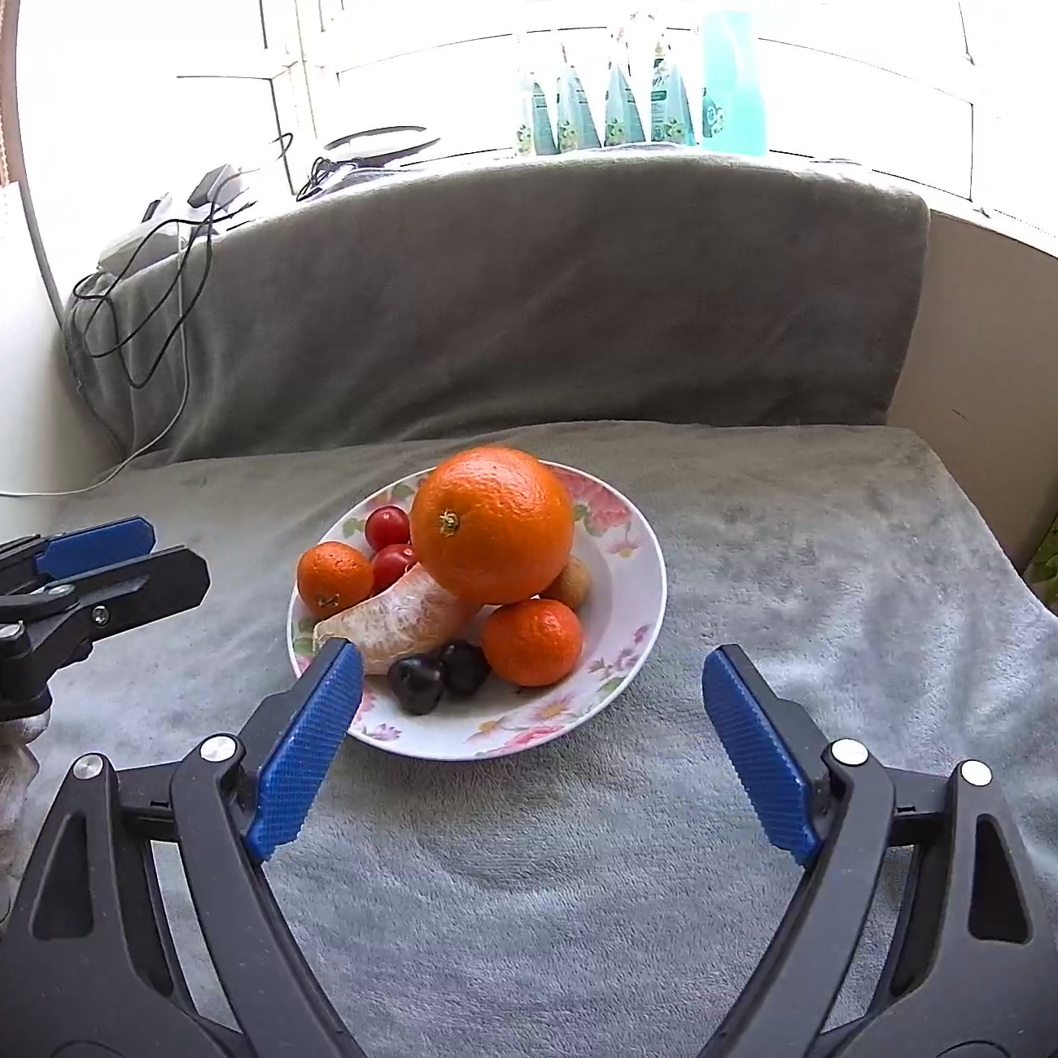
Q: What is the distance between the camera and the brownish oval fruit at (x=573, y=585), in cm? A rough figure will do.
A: About 23 centimeters.
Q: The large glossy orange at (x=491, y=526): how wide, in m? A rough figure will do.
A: My estimate is 0.06 meters.
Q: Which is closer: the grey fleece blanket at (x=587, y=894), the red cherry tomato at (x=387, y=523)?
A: It looks like the grey fleece blanket is nearer.
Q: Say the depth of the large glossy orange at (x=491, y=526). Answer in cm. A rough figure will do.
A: Roughly 17 centimeters from the viewpoint.
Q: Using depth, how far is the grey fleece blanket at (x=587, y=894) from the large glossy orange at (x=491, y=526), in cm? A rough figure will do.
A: Around 14 centimeters.
